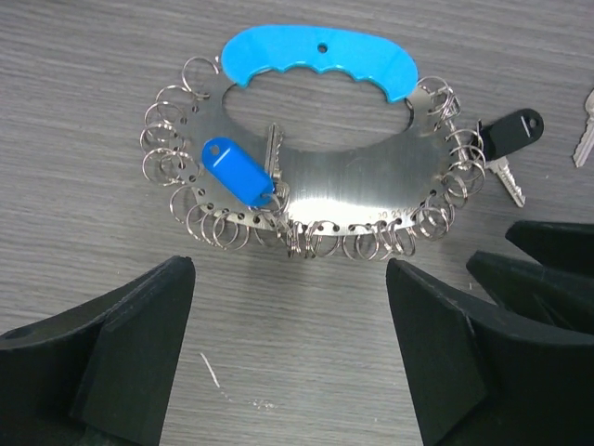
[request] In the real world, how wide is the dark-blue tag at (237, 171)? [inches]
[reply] 0.9 in
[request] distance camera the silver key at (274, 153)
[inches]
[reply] 8.5 in
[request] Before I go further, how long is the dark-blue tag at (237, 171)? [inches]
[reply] 2.0 in
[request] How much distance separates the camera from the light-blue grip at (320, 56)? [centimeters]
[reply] 21.4 cm
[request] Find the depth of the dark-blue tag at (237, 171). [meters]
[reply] 0.211 m
